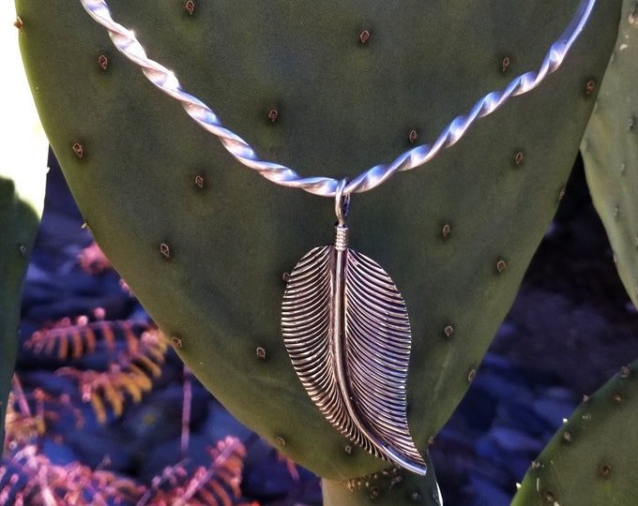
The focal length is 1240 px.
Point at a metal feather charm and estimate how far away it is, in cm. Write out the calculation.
Location: (352, 346)
Opposite edges: (341, 186), (391, 461)
Span in pixels = √((391 − 341)² + (461 − 186)²) = 280 px
Physical span ≈ 4.9 cm
Distance from the camera = focal length × physical span / span in pixels = 1240 × 4.9 / 280 = 21.7 cm
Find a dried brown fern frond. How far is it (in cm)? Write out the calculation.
Location: (83, 335)
Opposite edges: (24, 343), (149, 327)
Span in pixels = √((149 − 24)² + (343 − 327)²) = 126 px
Physical span ≈ 4.8 cm
Distance from the camera = focal length × physical span / span in pixels = 1240 × 4.8 / 126 = 47.2 cm
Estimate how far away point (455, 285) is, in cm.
23.8
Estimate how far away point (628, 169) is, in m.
0.309
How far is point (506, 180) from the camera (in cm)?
24.0
